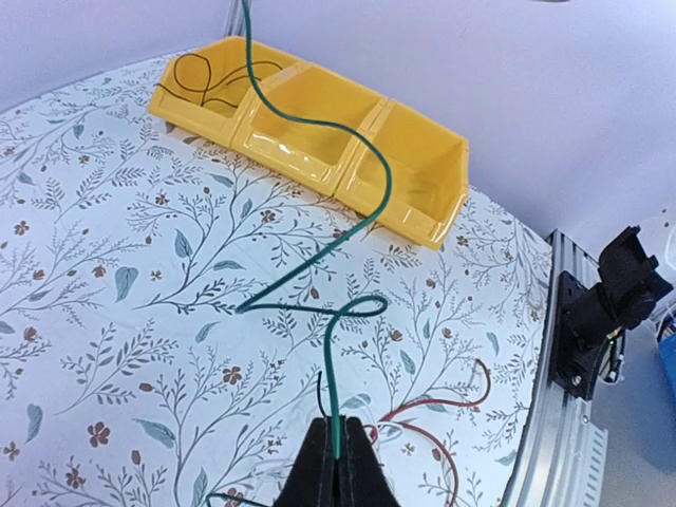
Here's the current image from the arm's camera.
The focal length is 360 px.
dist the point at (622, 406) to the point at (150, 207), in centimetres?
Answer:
It's about 59.6cm.
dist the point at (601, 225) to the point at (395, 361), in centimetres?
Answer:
It's about 47.5cm.
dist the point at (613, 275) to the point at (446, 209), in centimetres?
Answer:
It's about 20.4cm.
